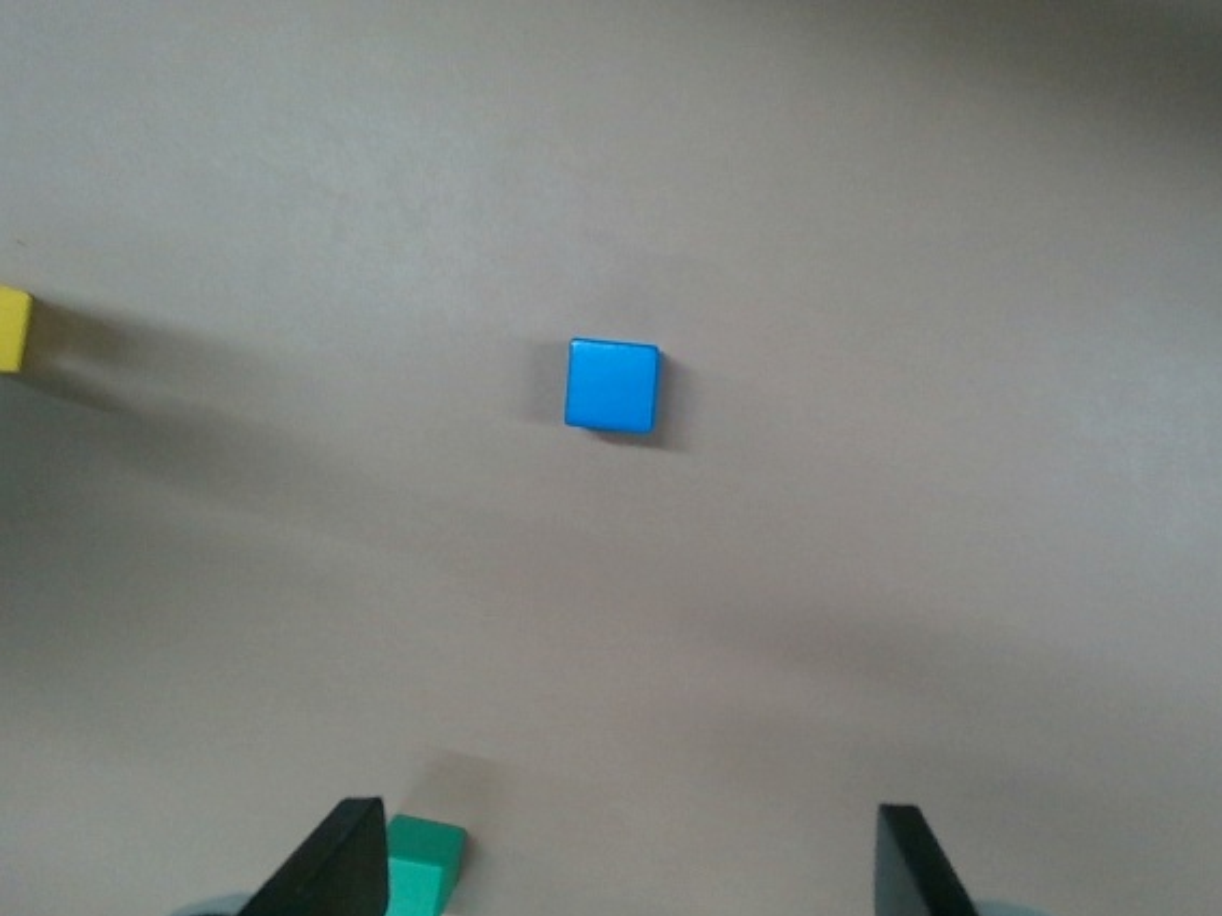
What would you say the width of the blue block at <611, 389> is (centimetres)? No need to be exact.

5

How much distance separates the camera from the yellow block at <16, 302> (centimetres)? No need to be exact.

50

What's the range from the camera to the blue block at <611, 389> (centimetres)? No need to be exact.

47

